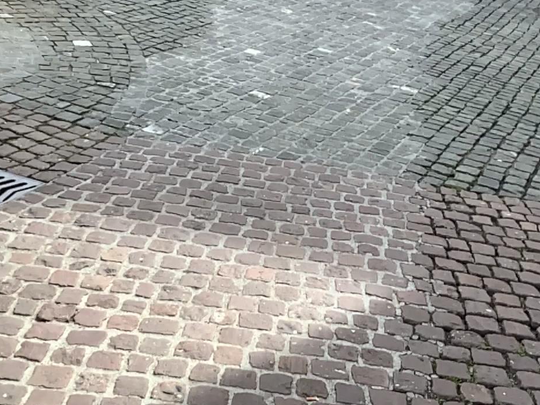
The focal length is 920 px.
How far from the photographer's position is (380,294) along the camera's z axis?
3.14m

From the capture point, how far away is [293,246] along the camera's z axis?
134 inches

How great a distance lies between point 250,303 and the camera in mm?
2966

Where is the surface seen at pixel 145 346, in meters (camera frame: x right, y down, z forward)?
(-0.35, 0.41, 2.65)

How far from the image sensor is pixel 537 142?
16.0 ft

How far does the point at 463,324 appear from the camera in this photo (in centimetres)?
301

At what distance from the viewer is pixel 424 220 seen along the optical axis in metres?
3.79

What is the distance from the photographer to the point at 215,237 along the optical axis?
3380 millimetres

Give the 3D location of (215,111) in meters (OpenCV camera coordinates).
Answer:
(-0.28, -0.47, 4.75)

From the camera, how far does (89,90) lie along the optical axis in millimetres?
4797

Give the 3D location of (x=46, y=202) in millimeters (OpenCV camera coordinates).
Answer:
(-838, 1, 3462)

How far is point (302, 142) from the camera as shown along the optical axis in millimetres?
4503
